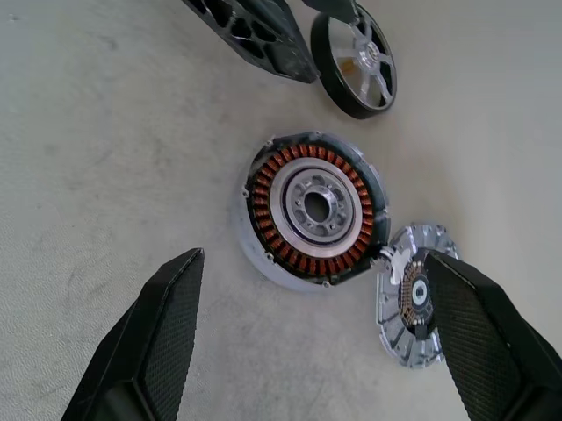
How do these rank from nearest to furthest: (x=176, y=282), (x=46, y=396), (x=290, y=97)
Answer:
(x=176, y=282), (x=46, y=396), (x=290, y=97)

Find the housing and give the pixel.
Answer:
(314, 208)

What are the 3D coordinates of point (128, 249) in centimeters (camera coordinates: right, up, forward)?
(-7.1, -1.9, 16.5)

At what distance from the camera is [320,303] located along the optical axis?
0.653 ft

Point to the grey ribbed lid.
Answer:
[413,307]

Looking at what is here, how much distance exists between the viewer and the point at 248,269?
0.185m

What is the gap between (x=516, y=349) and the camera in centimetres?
6.6

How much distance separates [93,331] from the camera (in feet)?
0.492

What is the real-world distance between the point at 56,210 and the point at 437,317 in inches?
6.26

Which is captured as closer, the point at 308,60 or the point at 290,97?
the point at 308,60

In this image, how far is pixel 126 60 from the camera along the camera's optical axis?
0.188 meters

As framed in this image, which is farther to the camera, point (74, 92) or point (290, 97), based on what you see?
point (290, 97)

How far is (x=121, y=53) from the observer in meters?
0.187

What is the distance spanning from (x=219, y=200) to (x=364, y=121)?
0.139 meters

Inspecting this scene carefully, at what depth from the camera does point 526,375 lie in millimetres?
61

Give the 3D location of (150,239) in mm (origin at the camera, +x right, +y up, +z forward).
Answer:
(-62, -14, 170)

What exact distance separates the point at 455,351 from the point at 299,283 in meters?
0.099

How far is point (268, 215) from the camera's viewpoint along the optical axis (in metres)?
0.178
